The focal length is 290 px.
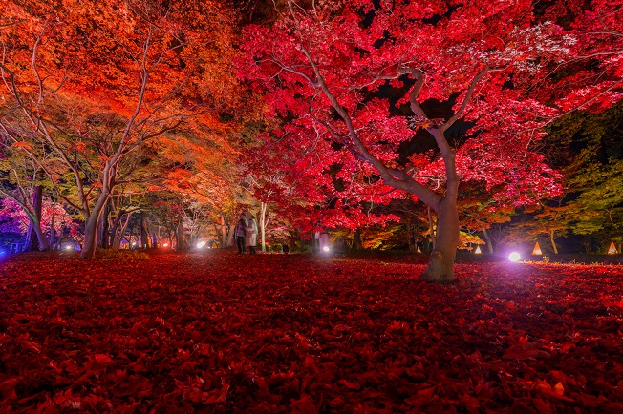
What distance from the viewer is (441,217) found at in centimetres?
619

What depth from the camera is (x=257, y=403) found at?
1740 mm

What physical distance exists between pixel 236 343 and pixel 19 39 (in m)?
10.7

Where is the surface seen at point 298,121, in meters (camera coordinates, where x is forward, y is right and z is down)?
(8.85, -0.44, -2.53)

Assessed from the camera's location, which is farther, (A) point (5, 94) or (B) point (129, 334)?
(A) point (5, 94)

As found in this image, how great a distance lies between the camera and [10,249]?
2641cm

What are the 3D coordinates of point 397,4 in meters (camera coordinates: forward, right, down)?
(7.56, 2.05, -4.92)

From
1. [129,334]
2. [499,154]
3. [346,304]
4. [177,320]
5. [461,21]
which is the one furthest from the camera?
[499,154]

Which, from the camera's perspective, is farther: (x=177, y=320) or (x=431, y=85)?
(x=431, y=85)

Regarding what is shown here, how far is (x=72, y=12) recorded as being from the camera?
7.49m

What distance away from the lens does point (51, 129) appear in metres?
10.9

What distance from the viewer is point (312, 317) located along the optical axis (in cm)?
340

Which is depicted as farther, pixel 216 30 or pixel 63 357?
pixel 216 30

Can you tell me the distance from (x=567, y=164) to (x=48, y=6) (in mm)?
24387

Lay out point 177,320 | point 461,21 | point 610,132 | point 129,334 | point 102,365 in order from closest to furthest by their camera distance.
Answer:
point 102,365, point 129,334, point 177,320, point 461,21, point 610,132

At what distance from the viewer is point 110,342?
2.39 m

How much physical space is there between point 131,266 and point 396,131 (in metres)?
8.31

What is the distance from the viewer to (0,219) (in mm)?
24577

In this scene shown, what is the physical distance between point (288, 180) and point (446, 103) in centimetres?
1366

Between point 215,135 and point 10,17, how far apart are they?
5951 mm

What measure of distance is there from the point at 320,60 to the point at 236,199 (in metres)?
9.92

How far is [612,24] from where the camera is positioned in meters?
7.49

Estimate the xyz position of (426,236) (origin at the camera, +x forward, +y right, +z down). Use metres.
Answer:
(20.30, 7.60, 2.03)
